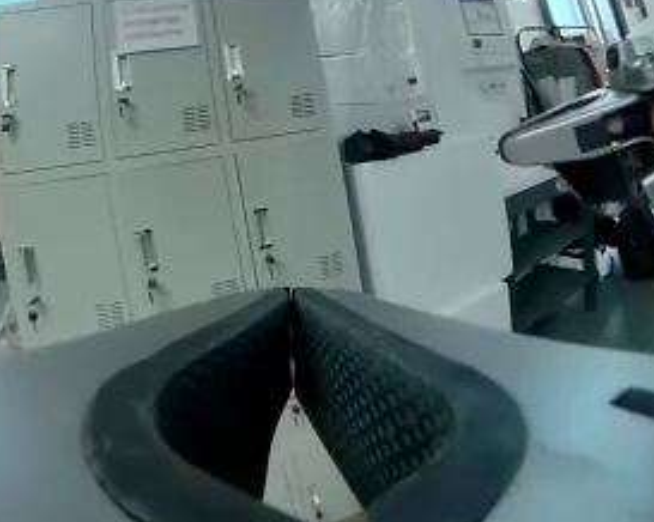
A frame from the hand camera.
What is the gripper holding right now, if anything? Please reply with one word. Nothing
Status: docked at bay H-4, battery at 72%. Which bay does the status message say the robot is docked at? Bay H-4
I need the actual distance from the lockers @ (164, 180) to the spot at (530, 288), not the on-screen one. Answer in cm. 175.6
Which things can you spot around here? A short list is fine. Lockers, keys, a paper sign, a white cabinet, a dark shelf, gripper jaws
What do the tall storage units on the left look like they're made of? Painted metal
